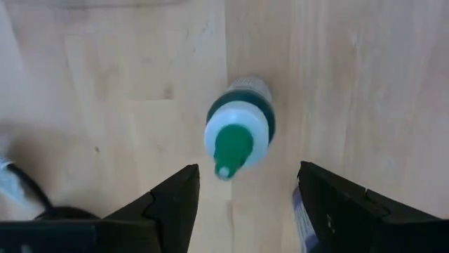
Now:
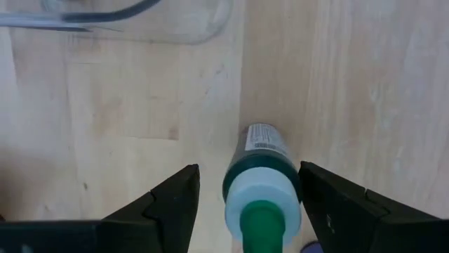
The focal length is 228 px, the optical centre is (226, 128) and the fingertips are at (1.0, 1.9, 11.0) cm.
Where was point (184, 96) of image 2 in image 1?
[173, 57]
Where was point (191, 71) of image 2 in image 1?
[178, 31]
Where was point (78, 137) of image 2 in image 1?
[84, 105]
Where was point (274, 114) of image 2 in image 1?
[260, 67]
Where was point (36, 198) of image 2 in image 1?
[57, 165]
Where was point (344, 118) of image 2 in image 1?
[326, 65]
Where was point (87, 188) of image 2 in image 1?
[99, 152]
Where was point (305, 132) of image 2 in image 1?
[290, 82]
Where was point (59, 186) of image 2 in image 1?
[74, 152]
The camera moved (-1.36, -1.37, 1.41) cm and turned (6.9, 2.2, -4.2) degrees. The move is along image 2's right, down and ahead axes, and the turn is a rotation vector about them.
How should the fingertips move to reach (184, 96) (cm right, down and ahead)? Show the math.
In image 1: (173, 57)
Lens distortion: small
Without the rotation = (173, 57) rotated by (-6.9, -2.2, 4.2) degrees = (170, 82)
Shift in x = 170 - 184 = -14 px
Pixels from centre = 170 - 226 = -56 px
Depth = (focal length · move right - pixels from centre · move ahead) / shift = (228 · (-1.36) - (-56) · 1.41) / (-14) = (-310.08 - (-78.96)) / (-14) = -231.12 / (-14) = 16.5 cm
Right of the camera = (x - centre x) · depth / focal length = (184 - 226) · 16.5 / 228 = -3.0 cm
Down from the camera = (y - centre y) · depth / focal length = (96 - 128) · 16.5 / 228 = -2.3 cm
From the fingertips = (right, down, depth) - fingertips = (-3.0, -2.3, 16.5) - (1.0, 1.9, 11.0) = (-4.0, -4.2, 5.5) cm
Is that point where the fingertips would close? no
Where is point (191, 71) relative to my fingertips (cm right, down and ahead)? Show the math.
In image 1: (178, 31)
Lens distortion: small
Without the rotation = (178, 31) rotated by (-6.9, -2.2, 4.2) degrees = (177, 58)
Shift in x = 177 - 191 = -14 px
Pixels from centre = 177 - 226 = -49 px
Depth = (focal length · move right - pixels from centre · move ahead) / shift = (228 · (-1.36) - (-49) · 1.41) / (-14) = (-310.08 - (-69.09)) / (-14) = -240.99 / (-14) = 17.2 cm
Right of the camera = (x - centre x) · depth / focal length = (191 - 226) · 17.2 / 228 = -2.6 cm
Down from the camera = (y - centre y) · depth / focal length = (71 - 128) · 17.2 / 228 = -4.3 cm
From the fingertips = (right, down, depth) - fingertips = (-2.6, -4.3, 17.2) - (1.0, 1.9, 11.0) = (-3.6, -6.2, 6.2) cm
Is that point where the fingertips would close? no
